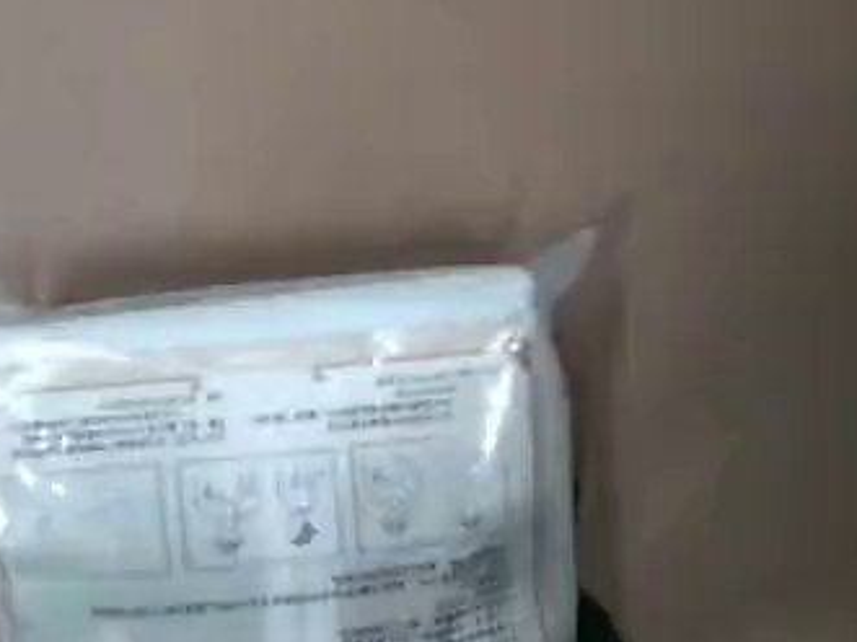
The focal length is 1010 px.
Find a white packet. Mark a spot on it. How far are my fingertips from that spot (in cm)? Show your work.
Where the fingertips would meet: pixel (321, 630), depth ~ 15.6 cm
White packet: pixel (280, 563), depth ~ 11.4 cm
Forward = object depth - fingertip depth = 11.4 - 15.6 = -4.2 cm
Right of the fingertips ~ -0.2 cm
Down from the fingertips ~ -2.2 cm
Distance = sqrt(forward**2 + right**2 + down**2) = sqrt((-4.2)**2 + (-0.2)**2 + (-2.2)**2) = 4.7 cm
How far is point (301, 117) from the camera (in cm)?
13.0
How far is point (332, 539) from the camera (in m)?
0.114
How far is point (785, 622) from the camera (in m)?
0.144
